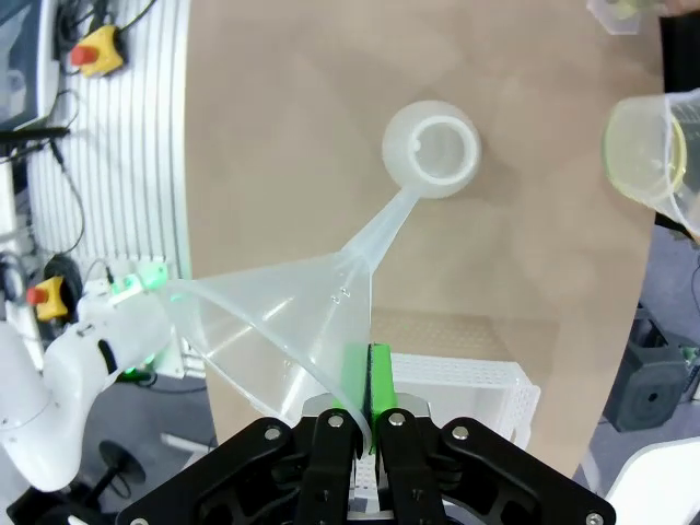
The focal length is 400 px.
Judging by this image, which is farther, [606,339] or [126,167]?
[126,167]

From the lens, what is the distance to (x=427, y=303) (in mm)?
465

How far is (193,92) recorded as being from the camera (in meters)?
0.43

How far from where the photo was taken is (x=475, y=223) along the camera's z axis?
42.8 cm

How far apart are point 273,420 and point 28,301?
2.712 ft

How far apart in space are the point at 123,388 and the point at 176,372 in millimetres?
1492

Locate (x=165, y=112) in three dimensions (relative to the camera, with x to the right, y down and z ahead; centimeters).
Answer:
(-30.8, -26.3, 57.5)

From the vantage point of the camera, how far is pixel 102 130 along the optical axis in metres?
0.60

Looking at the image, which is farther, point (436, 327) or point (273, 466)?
point (436, 327)

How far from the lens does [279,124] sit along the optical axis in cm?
42.6

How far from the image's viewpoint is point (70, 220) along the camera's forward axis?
2.201 feet

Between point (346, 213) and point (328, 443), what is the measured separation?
0.37 metres

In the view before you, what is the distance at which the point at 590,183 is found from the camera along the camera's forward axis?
39.1 centimetres

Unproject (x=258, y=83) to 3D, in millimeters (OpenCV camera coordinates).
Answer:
(-106, -215, 415)

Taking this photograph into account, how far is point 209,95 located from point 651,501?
1028 millimetres

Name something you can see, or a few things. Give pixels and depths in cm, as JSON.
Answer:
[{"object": "flask", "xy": [432, 148], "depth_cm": 25.7}]

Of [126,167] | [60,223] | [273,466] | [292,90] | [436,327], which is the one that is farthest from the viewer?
[60,223]

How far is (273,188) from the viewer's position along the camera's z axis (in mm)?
450
